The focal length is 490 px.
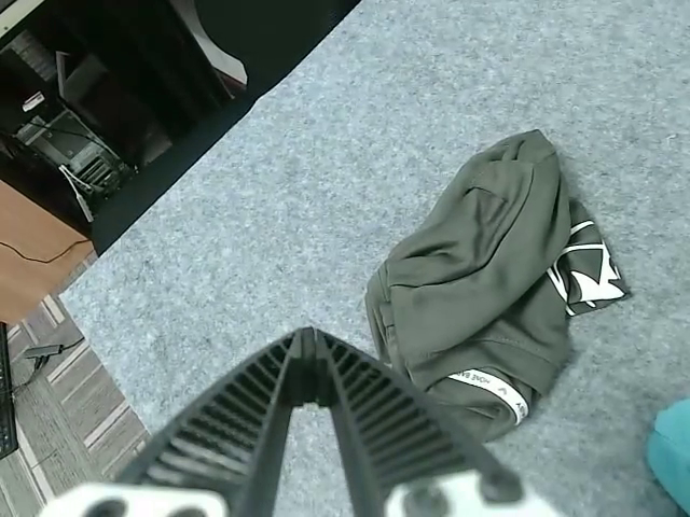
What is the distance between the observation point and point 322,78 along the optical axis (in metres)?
0.486

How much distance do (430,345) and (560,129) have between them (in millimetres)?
210

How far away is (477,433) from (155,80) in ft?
3.463

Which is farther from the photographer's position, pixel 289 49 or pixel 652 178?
pixel 289 49

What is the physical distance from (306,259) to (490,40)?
262 millimetres

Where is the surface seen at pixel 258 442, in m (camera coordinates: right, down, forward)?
(-0.016, 0.033, 0.089)

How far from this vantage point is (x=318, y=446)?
32.8 cm

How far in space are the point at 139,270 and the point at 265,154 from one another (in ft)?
0.516

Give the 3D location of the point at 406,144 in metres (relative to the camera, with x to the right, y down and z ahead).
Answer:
(0.055, -0.099, 0.419)

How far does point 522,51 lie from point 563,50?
3.3 centimetres

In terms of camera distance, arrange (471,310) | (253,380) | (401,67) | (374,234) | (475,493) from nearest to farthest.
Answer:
(475,493)
(253,380)
(471,310)
(374,234)
(401,67)

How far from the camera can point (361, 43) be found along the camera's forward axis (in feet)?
1.616

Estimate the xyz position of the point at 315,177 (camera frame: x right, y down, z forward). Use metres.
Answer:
(-0.025, -0.074, 0.432)

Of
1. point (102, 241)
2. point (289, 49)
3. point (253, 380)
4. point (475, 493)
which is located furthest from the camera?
point (102, 241)

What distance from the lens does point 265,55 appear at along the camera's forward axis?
0.734 meters

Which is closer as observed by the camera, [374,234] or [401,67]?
[374,234]

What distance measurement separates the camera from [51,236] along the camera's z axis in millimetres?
1487

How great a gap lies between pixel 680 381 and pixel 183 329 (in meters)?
0.348

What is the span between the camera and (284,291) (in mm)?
389

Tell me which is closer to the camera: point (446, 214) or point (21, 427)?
point (446, 214)

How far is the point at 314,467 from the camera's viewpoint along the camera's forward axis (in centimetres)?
32.2

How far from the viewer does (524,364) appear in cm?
29.7

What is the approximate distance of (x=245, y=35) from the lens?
0.743 m
